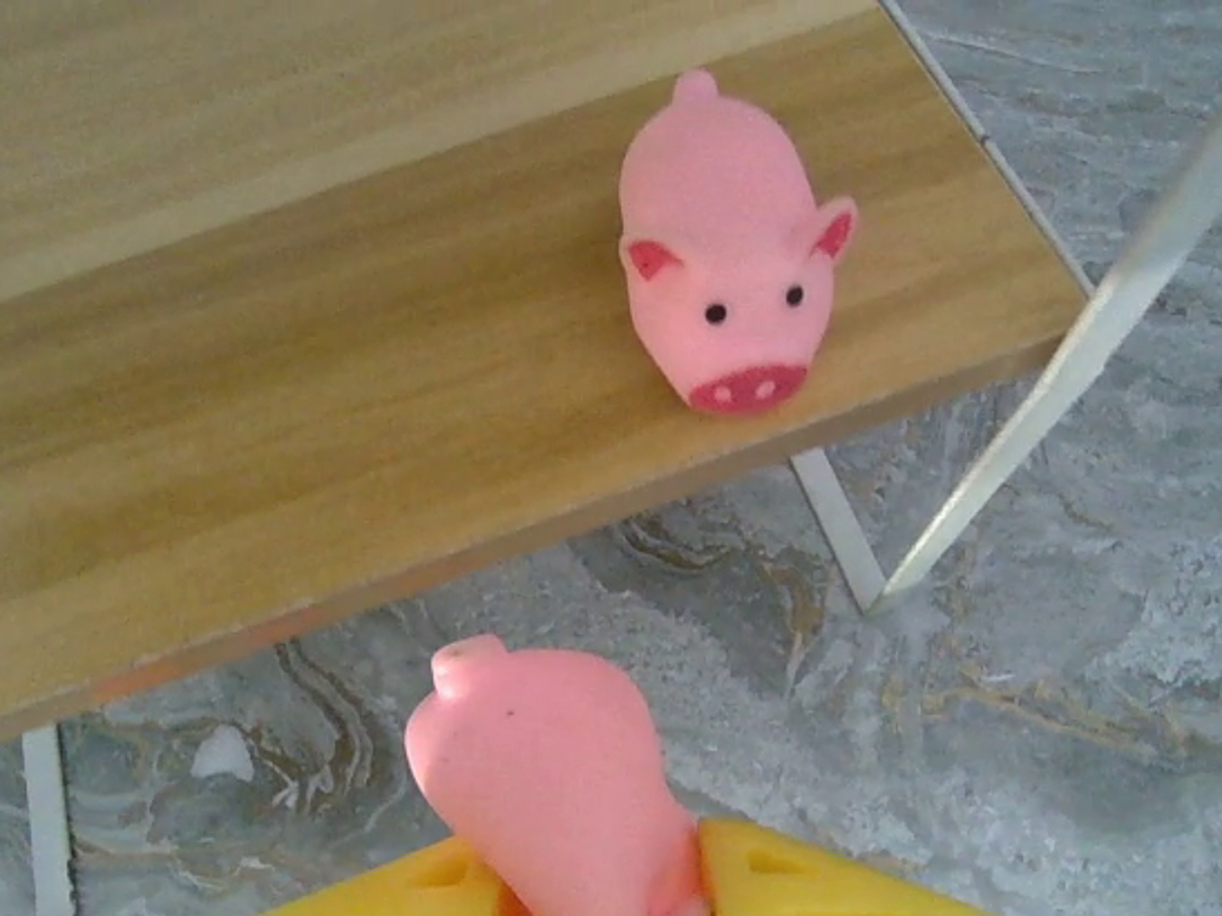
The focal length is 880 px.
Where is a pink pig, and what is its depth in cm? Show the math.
Pixel: (539, 783)
Edge pixels: (506, 884), (685, 809)
Size in the image = √((685 − 506)² + (884 − 809)²) = 194 px
True size ≈ 1.8 cm
Distance = focal length × true size ÷ size in the image = 880 × 1.8 ÷ 194 = 8.2 cm
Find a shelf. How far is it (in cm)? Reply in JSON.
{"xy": [217, 447], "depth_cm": 14.4}
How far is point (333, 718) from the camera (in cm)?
29.1
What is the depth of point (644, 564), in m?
0.30
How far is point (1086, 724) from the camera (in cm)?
27.0
